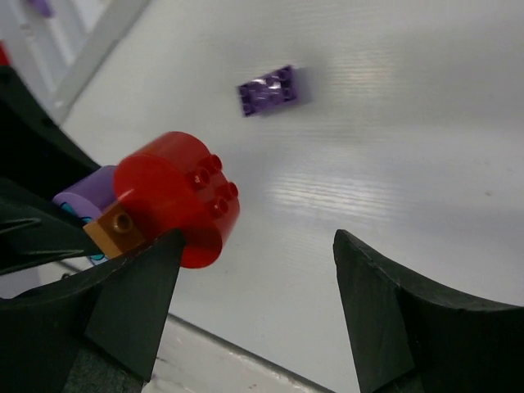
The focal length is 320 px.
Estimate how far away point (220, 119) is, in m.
0.36
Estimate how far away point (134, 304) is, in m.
0.10
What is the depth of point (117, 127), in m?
0.47
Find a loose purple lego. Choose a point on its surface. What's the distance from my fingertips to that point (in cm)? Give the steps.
Where the fingertips would meet: pixel (257, 234), depth ≈ 14.9 cm
Loose purple lego: pixel (268, 88), depth ≈ 29.7 cm
Ahead = object depth - fingertip depth = 29.7 - 14.9 = 14.8 cm
Right of the fingertips ≈ 0.5 cm
Down from the fingertips ≈ -11.6 cm
Distance = √(ahead² + right² + down²) = √(14.8² + 0.5² + (-11.6)²) = 18.8 cm
